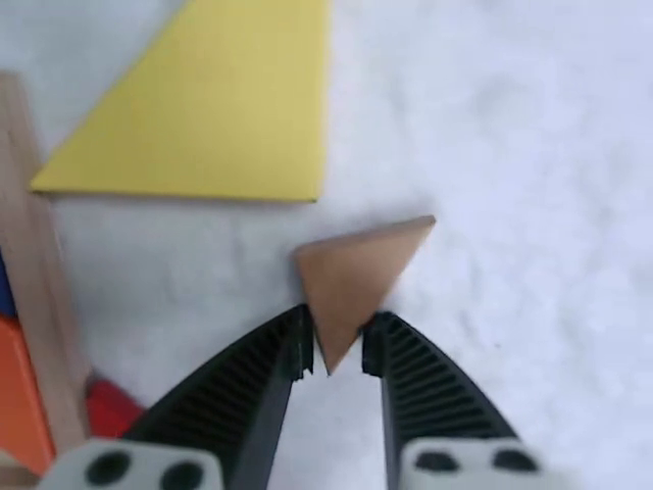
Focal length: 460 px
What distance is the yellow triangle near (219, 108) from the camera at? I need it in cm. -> approximately 9.9 centimeters
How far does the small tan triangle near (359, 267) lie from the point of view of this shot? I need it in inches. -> approximately 4.1 inches
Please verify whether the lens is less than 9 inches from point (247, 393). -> yes
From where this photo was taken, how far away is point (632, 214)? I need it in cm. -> approximately 10.4 centimeters
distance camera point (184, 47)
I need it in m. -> approximately 0.096 meters
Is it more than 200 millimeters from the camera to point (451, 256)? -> no
